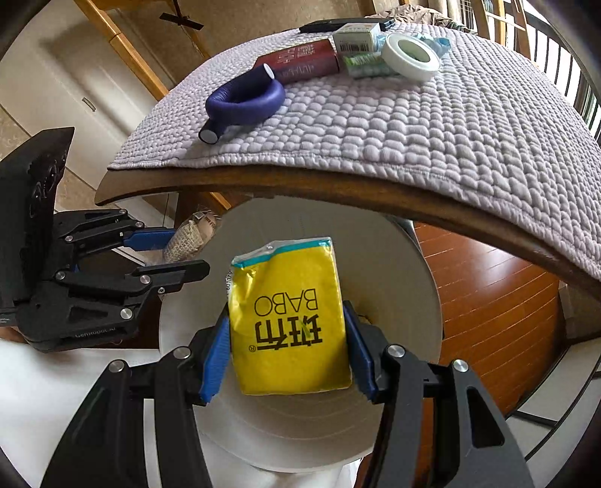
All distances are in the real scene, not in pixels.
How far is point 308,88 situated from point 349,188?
11.6 centimetres

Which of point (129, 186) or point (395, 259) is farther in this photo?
point (129, 186)

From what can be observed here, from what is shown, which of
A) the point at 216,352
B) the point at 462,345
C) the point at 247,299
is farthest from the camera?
the point at 462,345

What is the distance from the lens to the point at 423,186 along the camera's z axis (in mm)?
92

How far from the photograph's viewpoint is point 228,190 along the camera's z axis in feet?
0.491

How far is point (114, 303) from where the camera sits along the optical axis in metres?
0.101

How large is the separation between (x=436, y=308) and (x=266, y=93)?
205mm

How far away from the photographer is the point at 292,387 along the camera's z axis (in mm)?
88

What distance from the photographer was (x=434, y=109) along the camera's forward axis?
108 millimetres

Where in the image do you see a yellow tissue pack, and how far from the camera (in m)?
[289, 319], 0.097 m

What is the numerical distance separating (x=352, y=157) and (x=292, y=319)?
0.281 feet

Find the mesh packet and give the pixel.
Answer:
[191,236]

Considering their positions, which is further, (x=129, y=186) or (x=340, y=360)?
(x=129, y=186)

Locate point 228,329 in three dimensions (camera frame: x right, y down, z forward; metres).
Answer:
(-0.027, 0.034, 0.096)

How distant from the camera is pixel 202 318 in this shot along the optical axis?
23.5 centimetres

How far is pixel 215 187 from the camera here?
6.02 inches

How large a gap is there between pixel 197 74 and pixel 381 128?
0.427m

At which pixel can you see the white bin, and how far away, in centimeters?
(413,270), 16.4 centimeters

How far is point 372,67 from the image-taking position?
0.133 meters

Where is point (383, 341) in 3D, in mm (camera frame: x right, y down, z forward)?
(37, 35, 81)
